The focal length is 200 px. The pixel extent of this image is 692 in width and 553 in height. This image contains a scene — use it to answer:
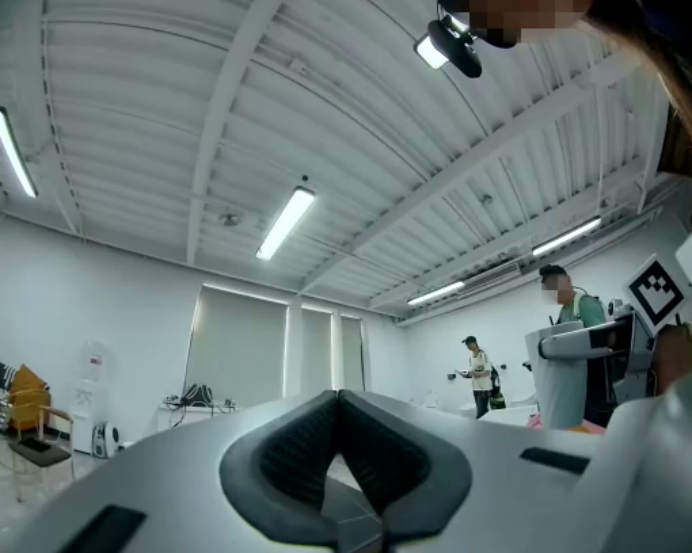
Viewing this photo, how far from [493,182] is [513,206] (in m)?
0.874

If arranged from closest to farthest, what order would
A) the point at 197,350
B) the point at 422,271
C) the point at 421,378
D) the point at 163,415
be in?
the point at 163,415 → the point at 197,350 → the point at 422,271 → the point at 421,378

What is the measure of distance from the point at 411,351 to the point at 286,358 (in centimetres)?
443.0

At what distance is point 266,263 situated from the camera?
13.918 ft

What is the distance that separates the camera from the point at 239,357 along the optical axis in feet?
12.593

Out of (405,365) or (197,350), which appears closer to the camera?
(197,350)

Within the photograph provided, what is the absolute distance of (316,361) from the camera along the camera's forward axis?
16.259 ft

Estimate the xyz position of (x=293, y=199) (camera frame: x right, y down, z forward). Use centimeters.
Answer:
(-58.5, -87.7, 222.7)

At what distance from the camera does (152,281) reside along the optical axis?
3161 millimetres

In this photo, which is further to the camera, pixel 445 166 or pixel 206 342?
pixel 206 342

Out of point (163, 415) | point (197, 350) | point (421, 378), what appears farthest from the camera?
point (421, 378)

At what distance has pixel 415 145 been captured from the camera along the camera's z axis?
7.266 ft

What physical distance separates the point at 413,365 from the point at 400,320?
1650 mm

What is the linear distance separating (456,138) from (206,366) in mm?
5495

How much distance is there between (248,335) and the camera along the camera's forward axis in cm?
415.4

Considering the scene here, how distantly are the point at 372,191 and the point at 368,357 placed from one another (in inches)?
184.94

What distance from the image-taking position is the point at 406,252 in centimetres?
422.1

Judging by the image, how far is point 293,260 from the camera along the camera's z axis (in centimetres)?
423.1

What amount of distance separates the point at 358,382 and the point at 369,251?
12.590 feet

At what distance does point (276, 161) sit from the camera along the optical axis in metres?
2.277

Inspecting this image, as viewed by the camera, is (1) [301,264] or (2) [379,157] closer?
(2) [379,157]

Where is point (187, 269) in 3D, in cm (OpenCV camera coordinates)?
(-339.7, -21.5, 375.6)

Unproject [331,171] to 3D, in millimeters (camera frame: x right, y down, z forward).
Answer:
(-175, -1350, 2488)
